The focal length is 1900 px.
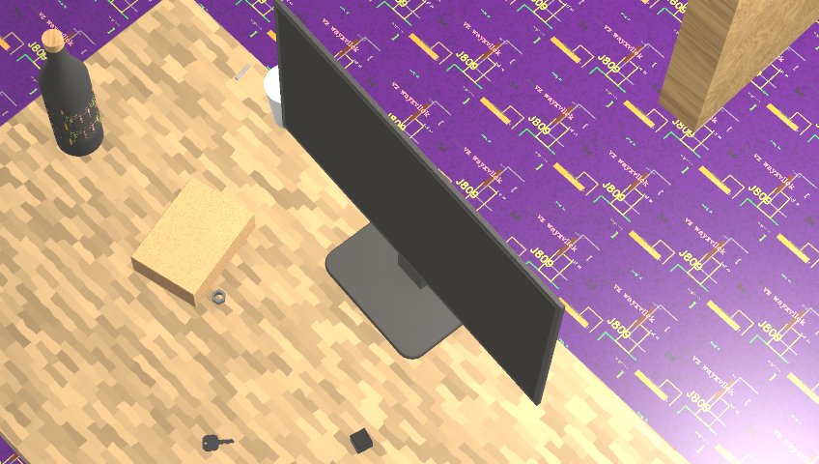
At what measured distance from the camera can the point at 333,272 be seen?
2918 mm

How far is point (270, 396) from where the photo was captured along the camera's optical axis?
2.841m

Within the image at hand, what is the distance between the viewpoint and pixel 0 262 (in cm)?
292.2

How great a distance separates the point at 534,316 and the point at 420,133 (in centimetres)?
133.0

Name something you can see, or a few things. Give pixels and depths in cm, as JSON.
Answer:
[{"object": "key", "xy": [213, 443], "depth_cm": 280.5}, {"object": "monitor", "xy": [412, 226], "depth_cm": 271.6}]

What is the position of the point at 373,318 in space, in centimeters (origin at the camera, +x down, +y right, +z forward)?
(13.1, -5.5, 288.7)

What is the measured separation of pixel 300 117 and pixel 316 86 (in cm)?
15.8

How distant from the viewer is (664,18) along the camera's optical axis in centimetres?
393.7

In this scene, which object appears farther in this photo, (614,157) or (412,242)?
(614,157)

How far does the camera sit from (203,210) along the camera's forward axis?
114.62 inches

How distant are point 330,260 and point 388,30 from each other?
1.086 metres

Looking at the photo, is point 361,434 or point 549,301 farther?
point 361,434

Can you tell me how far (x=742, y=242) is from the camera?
3727 mm

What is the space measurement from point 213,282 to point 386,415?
1.112ft

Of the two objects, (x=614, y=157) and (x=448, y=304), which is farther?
(x=614, y=157)

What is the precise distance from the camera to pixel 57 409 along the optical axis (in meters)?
2.825

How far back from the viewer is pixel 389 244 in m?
2.940

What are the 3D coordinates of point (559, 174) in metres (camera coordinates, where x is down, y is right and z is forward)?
(-0.114, 0.298, 3.780)
